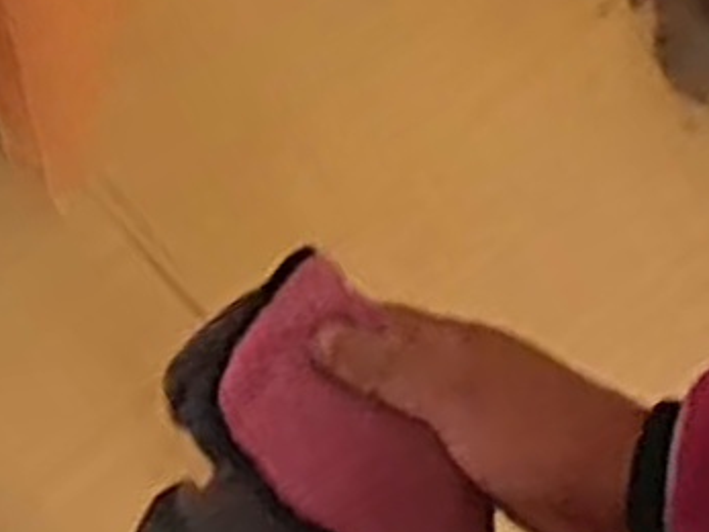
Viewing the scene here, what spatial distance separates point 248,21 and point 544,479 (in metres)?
1.083

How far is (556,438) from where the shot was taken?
20.88 inches

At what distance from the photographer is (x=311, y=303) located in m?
0.541

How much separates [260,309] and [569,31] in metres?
1.149

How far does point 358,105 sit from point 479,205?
0.167 m

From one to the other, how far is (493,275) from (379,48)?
0.269m

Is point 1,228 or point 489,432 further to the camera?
point 1,228

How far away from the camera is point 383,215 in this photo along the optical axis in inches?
63.11

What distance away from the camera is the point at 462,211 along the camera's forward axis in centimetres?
161.4

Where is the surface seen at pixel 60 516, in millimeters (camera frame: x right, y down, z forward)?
(-307, 261, 1549)

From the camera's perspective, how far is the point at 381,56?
159.0 centimetres

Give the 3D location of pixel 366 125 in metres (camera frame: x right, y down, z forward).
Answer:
(0.012, -0.147, 1.593)

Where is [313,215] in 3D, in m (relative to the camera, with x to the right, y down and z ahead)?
(-0.043, -0.052, 1.585)

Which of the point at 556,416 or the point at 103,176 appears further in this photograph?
the point at 103,176

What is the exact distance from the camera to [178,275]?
1.529 m

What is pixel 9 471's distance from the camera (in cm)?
154.6

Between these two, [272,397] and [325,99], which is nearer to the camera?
[272,397]

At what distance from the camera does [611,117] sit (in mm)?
1620

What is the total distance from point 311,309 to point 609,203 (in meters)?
1.119

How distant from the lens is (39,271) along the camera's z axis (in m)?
1.535

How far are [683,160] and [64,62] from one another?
0.652m
